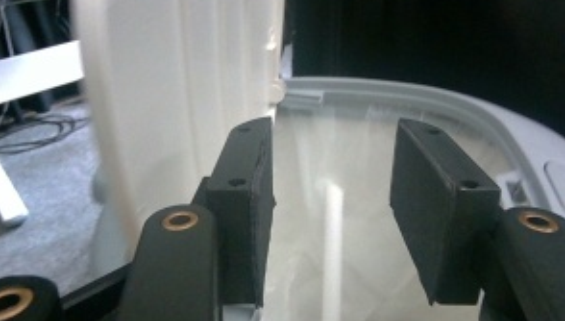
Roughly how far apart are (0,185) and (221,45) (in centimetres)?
159.9

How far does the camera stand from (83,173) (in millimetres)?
1566

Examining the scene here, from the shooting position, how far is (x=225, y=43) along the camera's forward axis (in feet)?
0.548

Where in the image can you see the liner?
[331, 237]

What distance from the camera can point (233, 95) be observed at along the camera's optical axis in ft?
0.616

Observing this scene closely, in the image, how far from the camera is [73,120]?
1.866 meters

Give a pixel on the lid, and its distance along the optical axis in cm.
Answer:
(179, 54), 12.3 cm

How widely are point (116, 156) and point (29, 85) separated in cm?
176.1

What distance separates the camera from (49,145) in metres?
1.720

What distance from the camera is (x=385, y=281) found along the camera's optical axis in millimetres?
322

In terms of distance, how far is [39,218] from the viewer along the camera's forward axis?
1.386m

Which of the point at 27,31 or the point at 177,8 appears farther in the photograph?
the point at 27,31

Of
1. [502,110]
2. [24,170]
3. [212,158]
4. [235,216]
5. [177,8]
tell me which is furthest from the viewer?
[24,170]

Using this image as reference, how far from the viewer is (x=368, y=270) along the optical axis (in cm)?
32.1

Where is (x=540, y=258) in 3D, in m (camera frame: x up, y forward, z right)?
(-0.015, 0.063, 0.040)

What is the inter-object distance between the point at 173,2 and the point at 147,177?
0.051 meters

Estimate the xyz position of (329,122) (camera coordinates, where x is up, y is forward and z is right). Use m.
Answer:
(0.024, 0.260, 0.030)

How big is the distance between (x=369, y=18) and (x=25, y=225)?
131.8cm

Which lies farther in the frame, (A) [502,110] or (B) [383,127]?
(B) [383,127]
